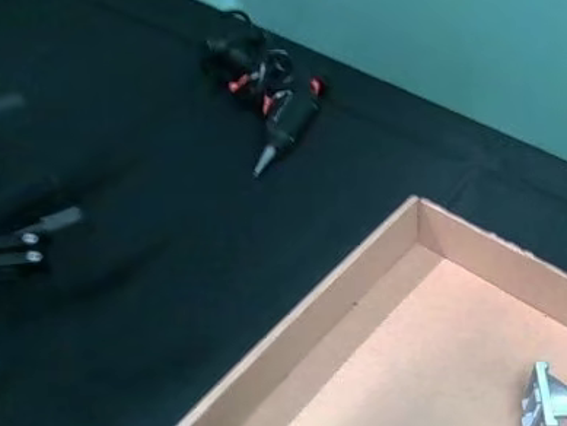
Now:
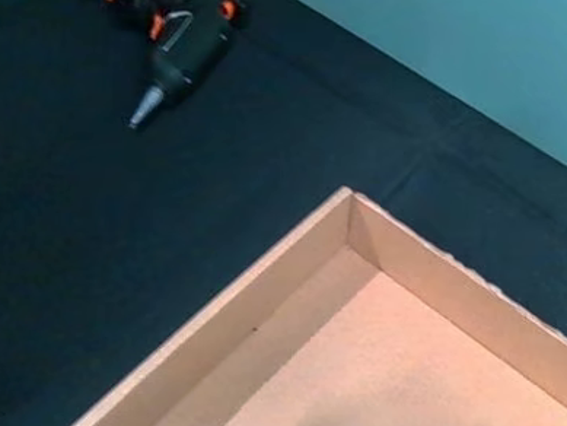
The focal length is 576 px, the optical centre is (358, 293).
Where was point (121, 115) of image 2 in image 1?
[246, 169]
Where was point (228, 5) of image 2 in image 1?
[315, 83]
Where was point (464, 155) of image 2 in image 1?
[504, 170]
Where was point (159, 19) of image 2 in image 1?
[268, 99]
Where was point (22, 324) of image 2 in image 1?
[196, 312]
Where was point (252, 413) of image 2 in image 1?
[359, 359]
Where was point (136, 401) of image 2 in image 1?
[282, 345]
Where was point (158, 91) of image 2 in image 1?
[271, 148]
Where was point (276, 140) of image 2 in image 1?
[359, 175]
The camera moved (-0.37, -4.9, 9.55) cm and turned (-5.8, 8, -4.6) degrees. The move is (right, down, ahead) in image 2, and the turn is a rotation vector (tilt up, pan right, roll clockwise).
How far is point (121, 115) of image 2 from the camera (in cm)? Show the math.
Match in image 1: (246, 169)
Lens distortion: small
With the camera's turn undone = (246, 169) rotated by (5.8, -8, 4.6) degrees = (169, 88)
Parallax in x = 169 − 121 = 48 px
Pixels from centre = 169 − 358 = -189 px
Depth = (focal length × move right − pixels from centre × move ahead) / parallax = (576 × (-0.37) − (-189) × 9.55) / 48 = (-213.12 − (-1804.95)) / 48 = 1591.83 / 48 = 33.2 cm
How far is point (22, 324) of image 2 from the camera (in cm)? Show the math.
Match in image 1: (196, 312)
Lens distortion: small
With the camera's turn undone = (196, 312) rotated by (5.8, -8, 4.6) degrees = (106, 236)
Parallax in y = 236 − 324 = -88 px
Pixels from centre = 236 − 293 = -57 px
Depth = (focal length × move down − pixels from centre × move ahead) / parallax = (576 × (-4.9) − (-57) × 9.55) / (-88) = (-2822.4 − (-544.35)) / (-88) = -2278.05 / (-88) = 25.9 cm
